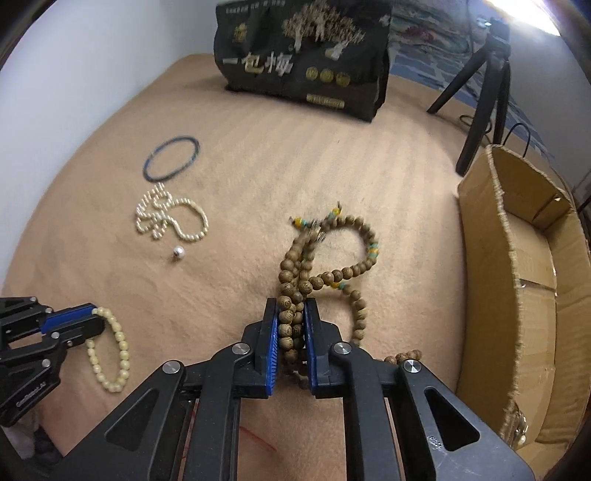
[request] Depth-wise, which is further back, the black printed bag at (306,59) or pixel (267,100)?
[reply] pixel (267,100)
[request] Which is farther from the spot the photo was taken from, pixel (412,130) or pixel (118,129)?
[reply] pixel (118,129)
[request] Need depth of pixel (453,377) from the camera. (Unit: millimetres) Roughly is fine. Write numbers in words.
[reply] one hundred four millimetres
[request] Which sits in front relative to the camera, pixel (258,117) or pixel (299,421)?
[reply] pixel (299,421)
